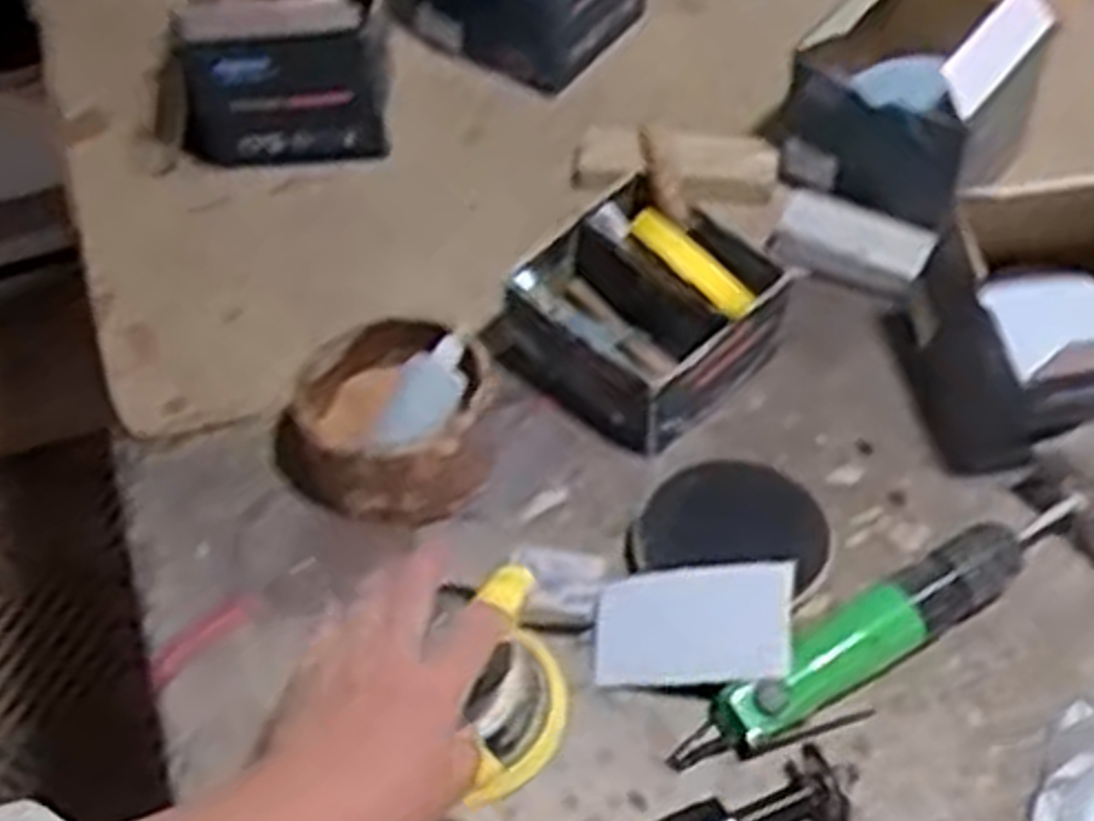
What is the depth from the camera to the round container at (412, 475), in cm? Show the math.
Opposite edges: (275, 438), (491, 440)
Physical size across the view ~ 13.6 cm
Size in the image = sqrt((491 - 275)**2 + (440 - 438)**2) = 216 px
Focal length ~ 1450 px
Distance from the camera = focal length * physical size / size in the image = 1450 * 13.6 / 216 = 91.3 cm
